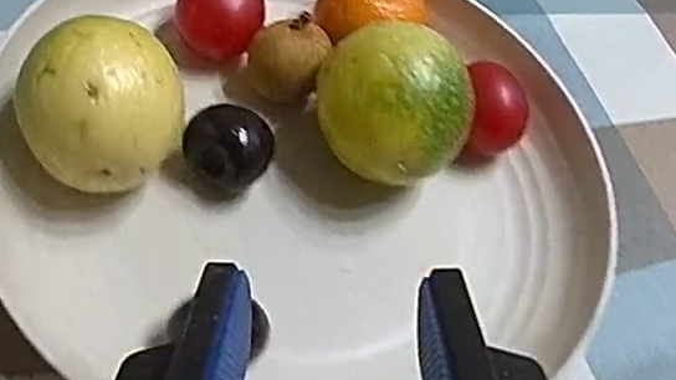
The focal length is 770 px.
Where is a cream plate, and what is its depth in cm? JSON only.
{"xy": [334, 234], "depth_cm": 27.4}
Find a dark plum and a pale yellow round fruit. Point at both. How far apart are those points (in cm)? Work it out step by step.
Dark plum: pixel (229, 149), depth ≈ 26.1 cm
Pale yellow round fruit: pixel (101, 103), depth ≈ 22.5 cm
Offset across the image ≈ 3.8 cm
Depth offset = 26.1 - 22.5 = 3.6 cm
Straight-line distance = √(offset across the image² + depth offset²) = √(3.8² + 3.6²) = 5.2 cm
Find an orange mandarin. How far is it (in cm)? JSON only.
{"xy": [374, 0], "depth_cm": 30.8}
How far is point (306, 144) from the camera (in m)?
0.298
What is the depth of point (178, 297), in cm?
24.3
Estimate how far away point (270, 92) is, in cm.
29.8
